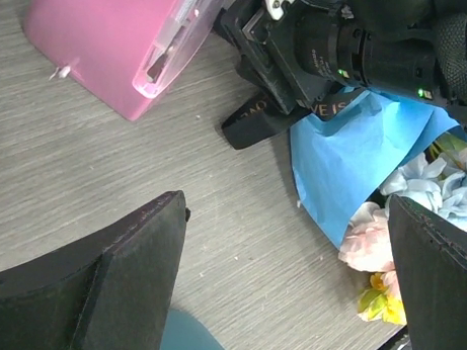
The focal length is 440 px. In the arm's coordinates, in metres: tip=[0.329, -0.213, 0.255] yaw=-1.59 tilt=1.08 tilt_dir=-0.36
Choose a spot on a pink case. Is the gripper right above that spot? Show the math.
Pink case: at (127, 2)
Spot straight below the gripper: (130, 194)
Error right in the picture ≈ -0.037 m
Error up in the picture ≈ 0.097 m
Picture right, in the arm's axes = (cos(yaw), sin(yaw)) = (cos(-1.59), sin(-1.59)) = (-0.019, -1.000)
Picture up, in the arm's axes = (-sin(yaw), cos(yaw)) = (1.000, -0.019)
Move = error right · picture right + error up · picture up = -0.037 · (-0.019, -1.000) + 0.097 · (1.000, -0.019) = (0.098, 0.035) m
Target = tip + move = (0.329, -0.213) + (0.098, 0.035) = (0.427, -0.178) m
Length of the move = √(0.098² + 0.035²) = 0.104 m
Lined up (within 0.02 m)? 0.104 ≥ 0.02, so no
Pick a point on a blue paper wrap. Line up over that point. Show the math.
Blue paper wrap: at (351, 149)
Spot straight below the gripper: (130, 194)
Error right in the picture ≈ 0.152 m
Error up in the picture ≈ 0.037 m
Picture right, in the arm's axes = (cos(yaw), sin(yaw)) = (cos(-1.59), sin(-1.59)) = (-0.019, -1.000)
Picture up, in the arm's axes = (-sin(yaw), cos(yaw)) = (1.000, -0.019)
Move = error right · picture right + error up · picture up = 0.152 · (-0.019, -1.000) + 0.037 · (1.000, -0.019) = (0.034, -0.153) m
Target = tip + move = (0.329, -0.213) + (0.034, -0.153) = (0.363, -0.366) m
Length of the move = √(0.034² + (-0.153)²) = 0.157 m
Already lined up (within 0.02 m)? 0.157 ≥ 0.02, so no
